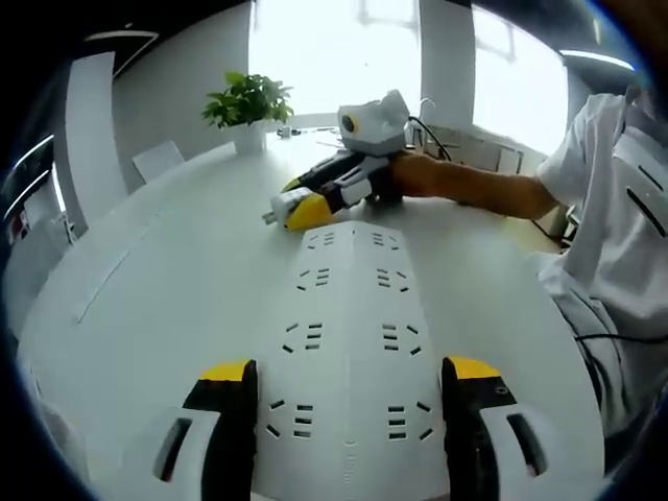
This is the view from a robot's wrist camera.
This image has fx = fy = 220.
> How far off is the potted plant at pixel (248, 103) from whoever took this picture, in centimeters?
Approximately 58.6 cm.
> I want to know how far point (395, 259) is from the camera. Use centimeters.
Its depth is about 16.6 cm.
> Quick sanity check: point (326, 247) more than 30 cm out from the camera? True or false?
False
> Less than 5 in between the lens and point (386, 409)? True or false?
True
